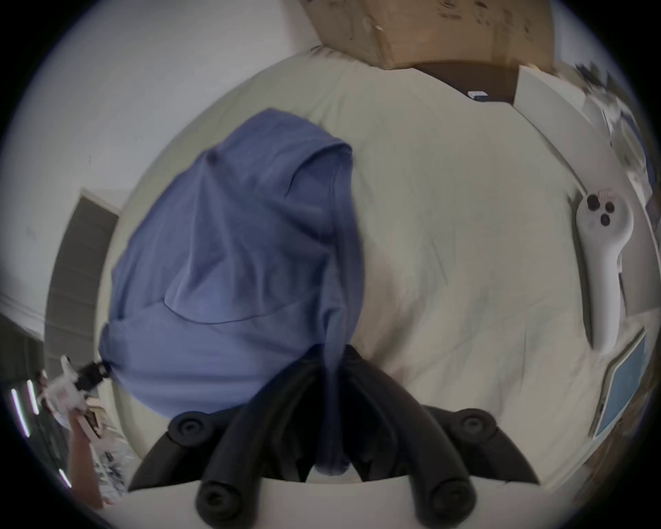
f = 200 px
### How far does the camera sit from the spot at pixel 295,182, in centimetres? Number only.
15.7

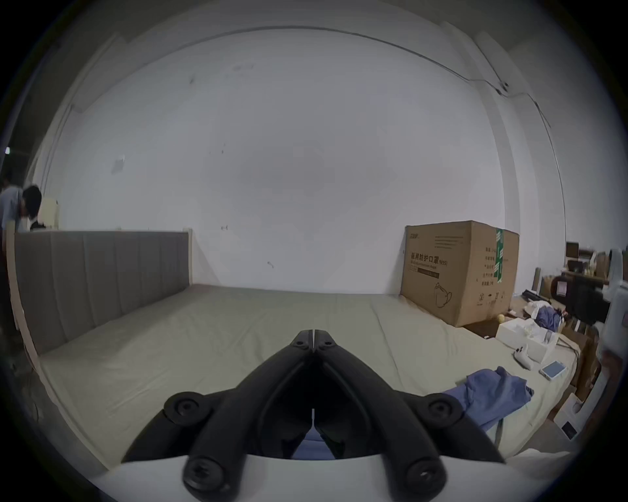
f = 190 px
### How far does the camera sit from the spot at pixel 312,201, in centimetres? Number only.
117.7

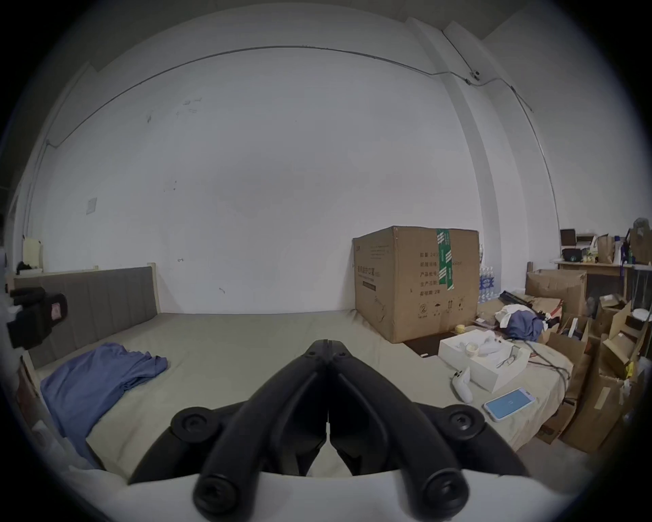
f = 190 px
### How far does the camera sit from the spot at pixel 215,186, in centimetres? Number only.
118.4

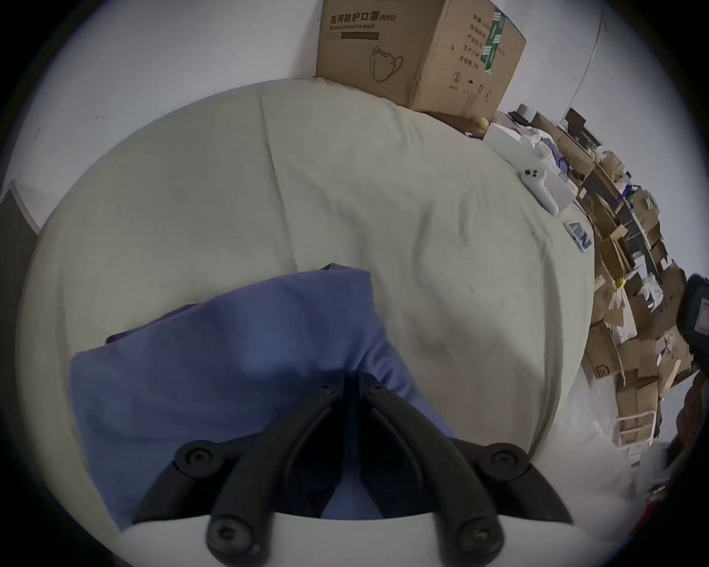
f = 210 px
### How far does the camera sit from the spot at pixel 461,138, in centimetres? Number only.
36.9

